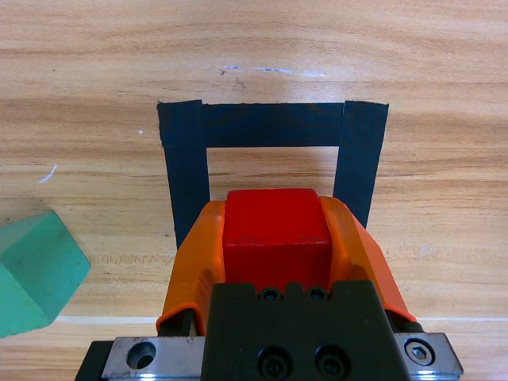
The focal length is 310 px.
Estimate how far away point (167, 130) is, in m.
0.14
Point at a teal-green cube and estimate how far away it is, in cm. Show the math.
Position in the image: (44, 266)
Endpoints: (44, 213), (44, 325)
Span in pixels = 325 - 213 = 112 px
Actual span ≈ 5.4 cm
Distance = focal length * actual span / span in pixels = 310 * 5.4 / 112 = 14.9 cm
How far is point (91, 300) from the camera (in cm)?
18.8
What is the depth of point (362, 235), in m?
0.11
